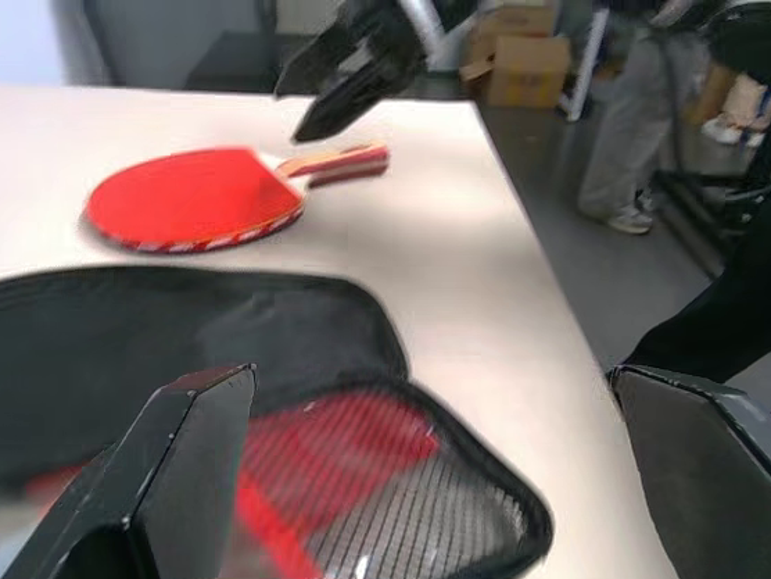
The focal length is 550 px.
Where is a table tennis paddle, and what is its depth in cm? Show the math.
Pixel: (215, 197)
Opposite edges: (88, 219), (386, 169)
Size in pixels = √((386 - 88)² + (219 - 169)²) = 302 px
Actual size ≈ 24.5 cm
Depth = focal length · actual size / size in pixels = 550 · 24.5 / 302 = 44.6 cm
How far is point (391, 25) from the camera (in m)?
0.327
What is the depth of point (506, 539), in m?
0.213
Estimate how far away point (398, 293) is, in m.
0.357
